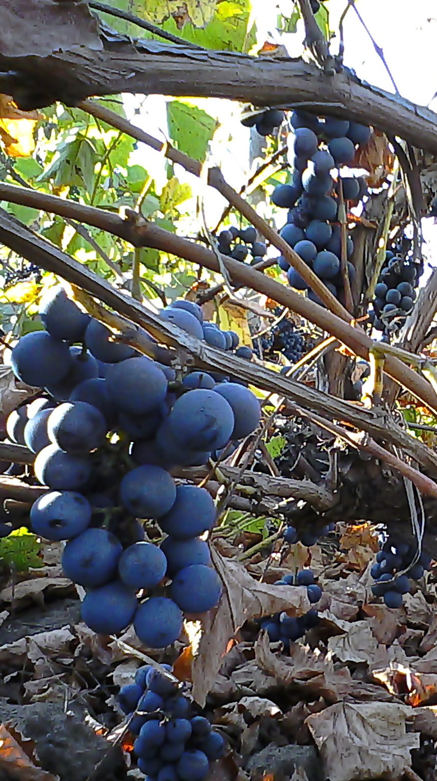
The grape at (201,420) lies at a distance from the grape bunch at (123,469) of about 0.034 meters.
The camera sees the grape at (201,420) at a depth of 0.249 meters.
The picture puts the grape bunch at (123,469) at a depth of 0.271 meters.
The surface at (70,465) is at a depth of 0.262 meters.
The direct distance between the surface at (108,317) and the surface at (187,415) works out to 0.031 meters.
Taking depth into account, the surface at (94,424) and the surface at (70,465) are 0.014 meters apart.
